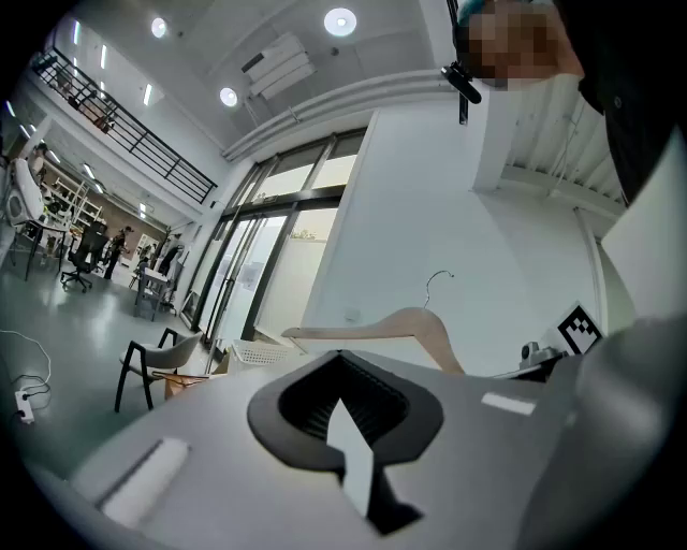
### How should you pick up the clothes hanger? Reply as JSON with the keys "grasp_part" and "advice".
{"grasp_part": "the neck just below the hook", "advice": "Close firmly around the wood, lift slowly, and keep the hook from catching on anything."}

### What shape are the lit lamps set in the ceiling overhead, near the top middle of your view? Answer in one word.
Round

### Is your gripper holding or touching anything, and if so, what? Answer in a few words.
Nothing that I can see.

### Depth reading at the basket seen at x=259, y=353, in m? Digits only.
0.71

